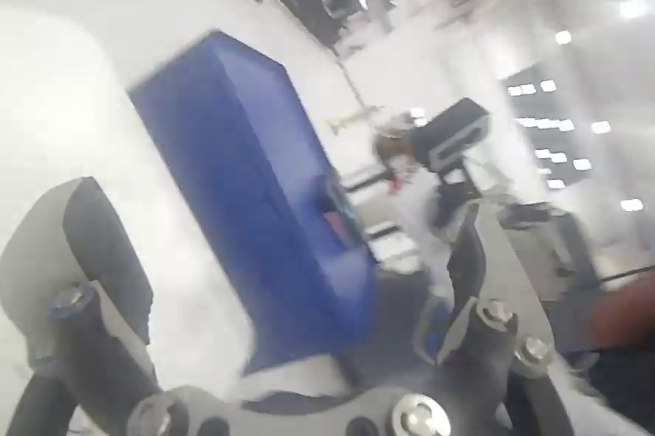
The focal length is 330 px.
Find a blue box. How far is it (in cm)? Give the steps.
Location: (247, 170)
Edges: (196, 42), (326, 354)
Span in pixels = sqrt((326 - 196)**2 + (354 - 42)**2) = 338 px
Actual span ~ 63.6 cm
Distance = focal length * actual span / span in pixels = 330 * 63.6 / 338 = 62.1 cm
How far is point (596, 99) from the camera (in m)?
4.215
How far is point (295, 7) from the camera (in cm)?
422.7
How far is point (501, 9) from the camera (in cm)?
448.2
